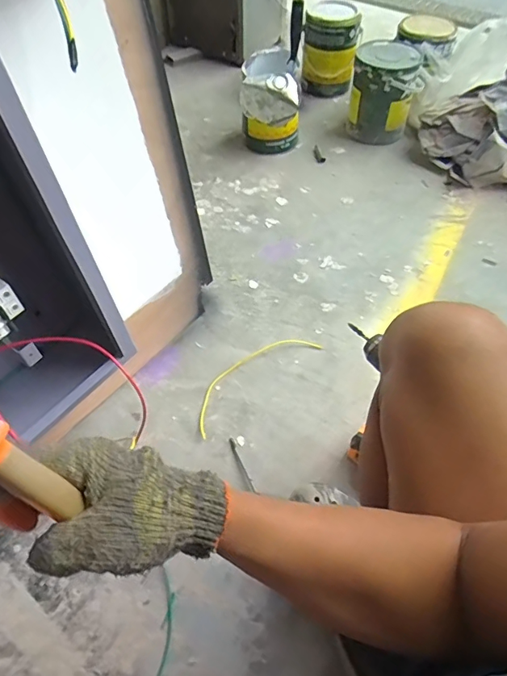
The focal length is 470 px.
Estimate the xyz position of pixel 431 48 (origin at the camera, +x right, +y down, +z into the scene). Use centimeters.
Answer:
(47.9, -77.9, 126.6)

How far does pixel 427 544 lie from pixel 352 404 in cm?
50.0

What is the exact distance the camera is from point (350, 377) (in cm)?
85.5

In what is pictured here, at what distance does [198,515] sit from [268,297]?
2.324 feet

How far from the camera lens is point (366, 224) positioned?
1.094 m

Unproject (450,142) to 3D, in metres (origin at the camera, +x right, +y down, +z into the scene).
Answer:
(0.511, -0.509, 1.222)

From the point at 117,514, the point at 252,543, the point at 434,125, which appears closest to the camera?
the point at 117,514

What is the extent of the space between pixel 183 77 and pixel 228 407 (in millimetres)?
1346

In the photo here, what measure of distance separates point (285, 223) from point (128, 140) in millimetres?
521

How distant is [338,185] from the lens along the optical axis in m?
1.199

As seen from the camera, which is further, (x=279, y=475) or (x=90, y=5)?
(x=279, y=475)

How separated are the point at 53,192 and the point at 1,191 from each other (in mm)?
165

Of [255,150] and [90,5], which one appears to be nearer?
[90,5]

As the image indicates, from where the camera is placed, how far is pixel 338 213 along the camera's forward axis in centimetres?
112.8

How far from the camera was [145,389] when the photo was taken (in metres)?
0.840

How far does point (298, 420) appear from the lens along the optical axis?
0.804 metres

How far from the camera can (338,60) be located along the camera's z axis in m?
1.406

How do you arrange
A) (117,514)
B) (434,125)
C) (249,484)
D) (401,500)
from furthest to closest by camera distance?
(434,125) > (249,484) > (401,500) > (117,514)

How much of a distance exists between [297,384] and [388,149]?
80.7 centimetres

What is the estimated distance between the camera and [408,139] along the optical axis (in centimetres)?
129.7

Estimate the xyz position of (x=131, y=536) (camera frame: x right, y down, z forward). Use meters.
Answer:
(-0.068, 0.112, 0.264)

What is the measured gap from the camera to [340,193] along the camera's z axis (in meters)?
1.177

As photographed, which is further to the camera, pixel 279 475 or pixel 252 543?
pixel 279 475
